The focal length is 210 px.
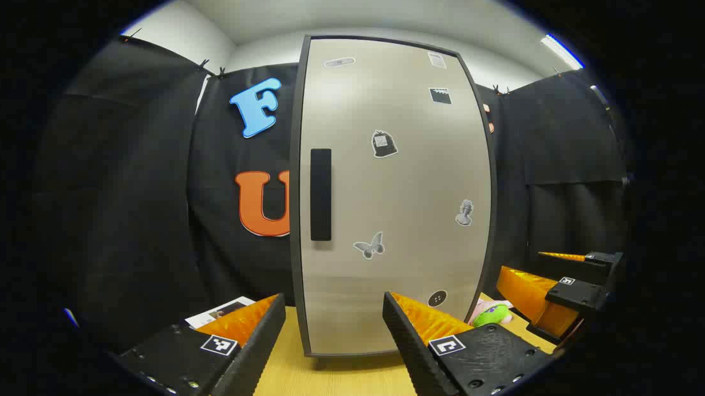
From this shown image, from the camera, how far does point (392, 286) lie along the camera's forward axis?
30.8cm

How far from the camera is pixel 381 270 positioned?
0.305 m

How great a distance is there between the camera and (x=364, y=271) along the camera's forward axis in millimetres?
301

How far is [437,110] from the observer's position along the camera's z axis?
1.042 feet

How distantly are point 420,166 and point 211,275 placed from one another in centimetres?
93.9

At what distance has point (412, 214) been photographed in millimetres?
311

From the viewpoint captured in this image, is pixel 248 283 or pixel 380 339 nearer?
pixel 380 339

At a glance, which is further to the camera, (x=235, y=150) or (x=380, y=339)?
(x=235, y=150)

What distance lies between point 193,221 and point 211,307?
0.491 meters

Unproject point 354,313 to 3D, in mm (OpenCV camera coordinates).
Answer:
(6, 227, 299)

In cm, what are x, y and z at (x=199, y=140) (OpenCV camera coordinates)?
(-67.7, -30.8, 68.9)

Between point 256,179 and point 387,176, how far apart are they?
61.2cm

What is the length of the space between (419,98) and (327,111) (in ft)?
0.555

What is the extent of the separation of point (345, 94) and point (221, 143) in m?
0.702

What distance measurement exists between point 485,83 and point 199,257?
1764 millimetres

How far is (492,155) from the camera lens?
1.062 feet

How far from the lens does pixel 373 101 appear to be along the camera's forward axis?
0.308 meters

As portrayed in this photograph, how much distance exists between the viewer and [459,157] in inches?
12.62

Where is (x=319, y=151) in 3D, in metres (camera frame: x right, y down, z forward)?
(-0.048, -0.079, 0.291)

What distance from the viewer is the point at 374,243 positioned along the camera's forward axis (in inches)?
11.97

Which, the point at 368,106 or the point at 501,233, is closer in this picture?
the point at 368,106
